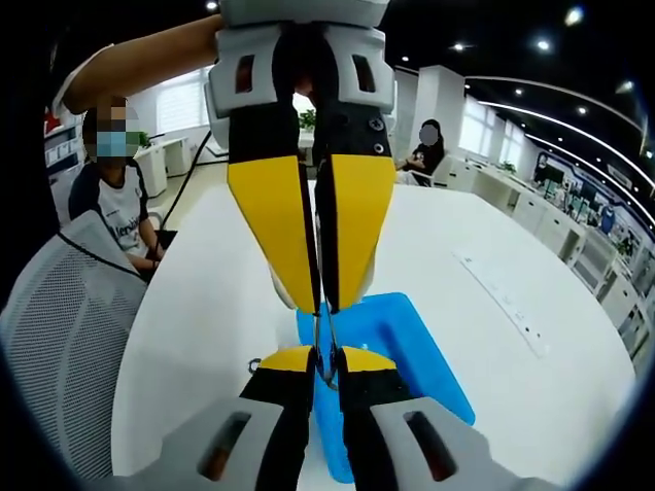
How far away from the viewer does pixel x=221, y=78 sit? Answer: approx. 0.055 meters
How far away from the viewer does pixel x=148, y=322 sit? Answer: approx. 0.201 meters
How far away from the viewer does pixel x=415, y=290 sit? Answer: approx. 0.309 meters
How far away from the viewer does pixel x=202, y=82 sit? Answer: approx. 2.864 meters
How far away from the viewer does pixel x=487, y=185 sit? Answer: approx. 2.366 meters
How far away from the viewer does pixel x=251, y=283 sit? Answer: approx. 0.293 meters
